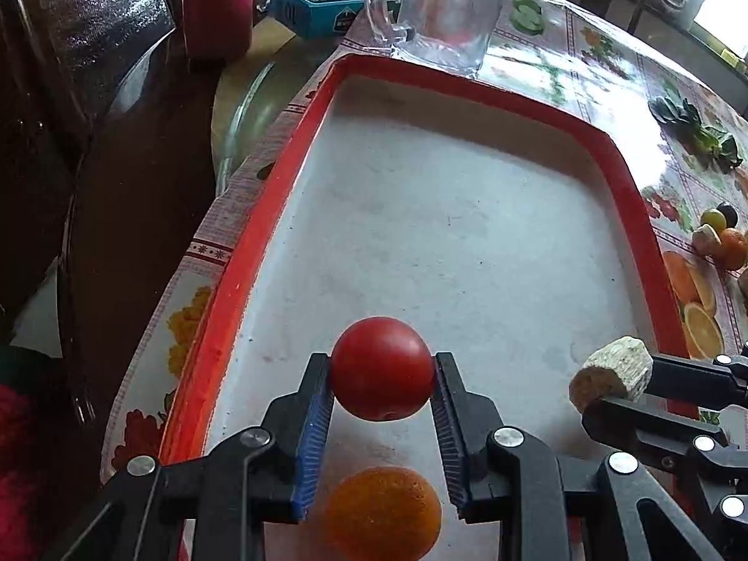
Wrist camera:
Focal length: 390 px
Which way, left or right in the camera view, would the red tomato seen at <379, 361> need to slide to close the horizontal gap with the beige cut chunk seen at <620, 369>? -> Right
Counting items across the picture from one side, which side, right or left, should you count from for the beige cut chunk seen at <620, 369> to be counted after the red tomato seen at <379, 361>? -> Left
